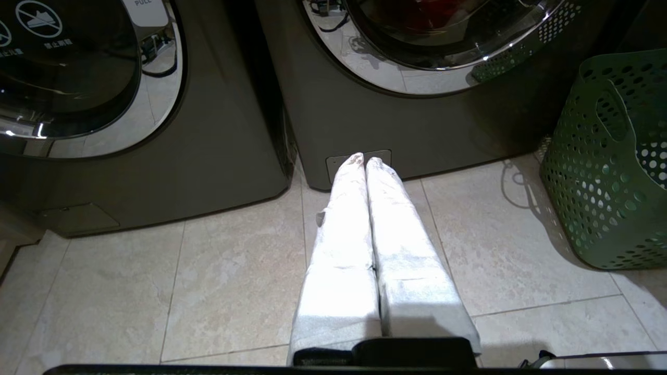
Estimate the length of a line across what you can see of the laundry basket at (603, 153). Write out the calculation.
True span ≈ 44.4 cm
Opposite edges: (603, 54), (603, 270)
Span in the image = 270 − 54 = 216 px
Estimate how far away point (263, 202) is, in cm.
96.6
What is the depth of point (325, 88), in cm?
67.8
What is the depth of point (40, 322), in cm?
84.1
